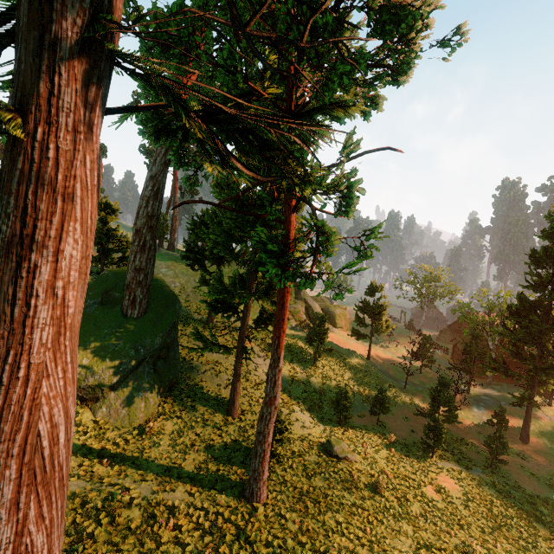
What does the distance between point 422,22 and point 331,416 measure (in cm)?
2682

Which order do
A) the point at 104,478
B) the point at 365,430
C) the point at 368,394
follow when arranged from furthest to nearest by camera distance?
the point at 368,394
the point at 365,430
the point at 104,478

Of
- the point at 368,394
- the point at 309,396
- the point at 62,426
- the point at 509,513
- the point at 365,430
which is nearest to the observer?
the point at 62,426

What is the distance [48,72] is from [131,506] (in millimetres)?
12760

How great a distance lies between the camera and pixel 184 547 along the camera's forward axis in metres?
9.15

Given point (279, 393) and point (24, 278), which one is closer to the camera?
point (24, 278)

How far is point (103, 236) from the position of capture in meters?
20.7

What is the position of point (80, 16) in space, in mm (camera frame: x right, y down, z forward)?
(-2983, -3940, 4195)

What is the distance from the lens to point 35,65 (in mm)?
4055

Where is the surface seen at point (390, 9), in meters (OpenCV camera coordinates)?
(2.94, -6.91, 7.14)

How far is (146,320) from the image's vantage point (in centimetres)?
1800

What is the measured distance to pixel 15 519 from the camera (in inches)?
170

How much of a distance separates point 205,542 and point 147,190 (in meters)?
17.7

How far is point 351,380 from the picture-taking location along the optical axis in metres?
33.0

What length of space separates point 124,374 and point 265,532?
34.0 ft

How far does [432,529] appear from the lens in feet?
47.7

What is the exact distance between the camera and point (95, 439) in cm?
1295

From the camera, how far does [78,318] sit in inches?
196

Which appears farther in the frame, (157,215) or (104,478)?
(157,215)

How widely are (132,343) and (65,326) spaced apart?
42.4 feet

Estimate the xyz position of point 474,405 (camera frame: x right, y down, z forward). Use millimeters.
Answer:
(24657, 16025, 34531)

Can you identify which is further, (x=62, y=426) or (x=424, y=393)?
(x=424, y=393)

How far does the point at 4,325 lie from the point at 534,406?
138 ft
